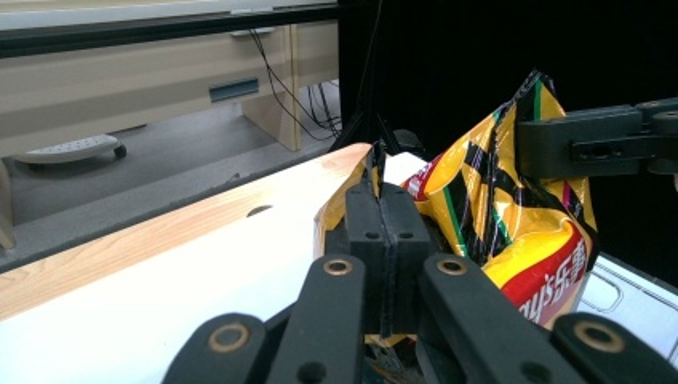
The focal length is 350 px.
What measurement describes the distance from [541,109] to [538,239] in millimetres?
55

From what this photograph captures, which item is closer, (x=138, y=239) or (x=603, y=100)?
(x=138, y=239)

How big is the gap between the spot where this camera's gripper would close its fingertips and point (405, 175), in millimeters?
411

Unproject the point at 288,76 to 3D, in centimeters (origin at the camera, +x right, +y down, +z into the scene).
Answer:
(-22.8, -51.9, 154.8)

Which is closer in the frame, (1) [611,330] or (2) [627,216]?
(1) [611,330]

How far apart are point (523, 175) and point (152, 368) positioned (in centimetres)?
30.1

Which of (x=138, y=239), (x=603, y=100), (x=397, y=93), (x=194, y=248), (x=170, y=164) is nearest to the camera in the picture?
(x=194, y=248)

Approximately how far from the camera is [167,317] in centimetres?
31.4

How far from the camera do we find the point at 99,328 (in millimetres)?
303

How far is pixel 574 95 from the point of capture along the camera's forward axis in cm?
101.3

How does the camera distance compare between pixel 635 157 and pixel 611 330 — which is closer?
pixel 611 330

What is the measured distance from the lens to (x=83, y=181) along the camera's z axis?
151.4 cm

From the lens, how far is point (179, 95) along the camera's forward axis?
1313 millimetres

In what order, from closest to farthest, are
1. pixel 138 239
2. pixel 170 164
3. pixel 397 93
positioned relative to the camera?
pixel 138 239, pixel 397 93, pixel 170 164

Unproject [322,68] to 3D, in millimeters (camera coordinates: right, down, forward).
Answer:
(-82, -586, 1635)

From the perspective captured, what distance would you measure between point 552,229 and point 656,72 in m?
1.05

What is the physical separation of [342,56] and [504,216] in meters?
1.31

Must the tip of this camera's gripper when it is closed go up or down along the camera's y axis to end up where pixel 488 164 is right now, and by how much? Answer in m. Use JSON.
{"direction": "up", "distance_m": 0.020}

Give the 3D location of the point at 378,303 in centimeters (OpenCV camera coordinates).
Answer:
(0.9, 2.7, 8.4)

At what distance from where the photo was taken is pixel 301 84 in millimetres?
1609

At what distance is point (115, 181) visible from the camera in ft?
4.99

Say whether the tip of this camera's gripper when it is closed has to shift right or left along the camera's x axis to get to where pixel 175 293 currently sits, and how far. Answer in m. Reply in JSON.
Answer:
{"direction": "left", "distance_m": 0.169}

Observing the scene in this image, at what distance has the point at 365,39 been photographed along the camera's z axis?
4.242 ft

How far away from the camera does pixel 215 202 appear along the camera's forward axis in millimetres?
480

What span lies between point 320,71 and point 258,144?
50.6cm

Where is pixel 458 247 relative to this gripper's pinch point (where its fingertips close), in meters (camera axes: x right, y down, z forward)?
(0.041, 0.016, 0.036)

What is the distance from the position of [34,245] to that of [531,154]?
158.3 cm
